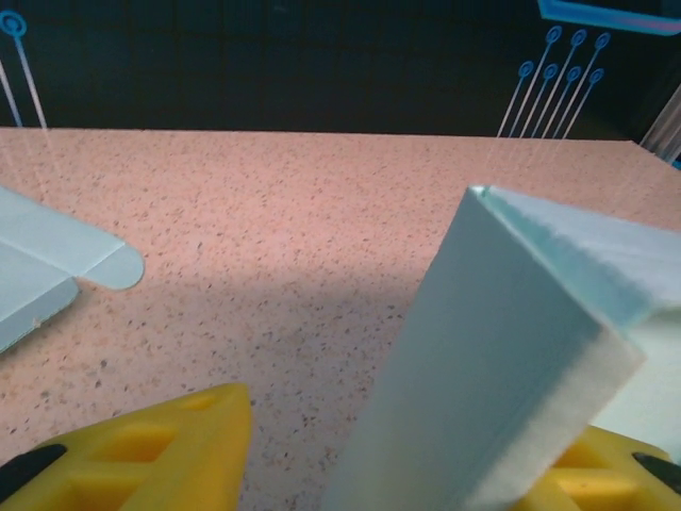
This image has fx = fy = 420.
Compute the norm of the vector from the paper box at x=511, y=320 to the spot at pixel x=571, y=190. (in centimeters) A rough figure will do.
47

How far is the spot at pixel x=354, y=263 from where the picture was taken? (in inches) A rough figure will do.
12

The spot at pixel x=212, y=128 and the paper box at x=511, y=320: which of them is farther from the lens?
spot at pixel x=212, y=128

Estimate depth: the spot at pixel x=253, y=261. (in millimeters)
287

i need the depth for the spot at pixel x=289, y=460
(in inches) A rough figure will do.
8

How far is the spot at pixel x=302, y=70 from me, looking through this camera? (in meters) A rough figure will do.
0.41

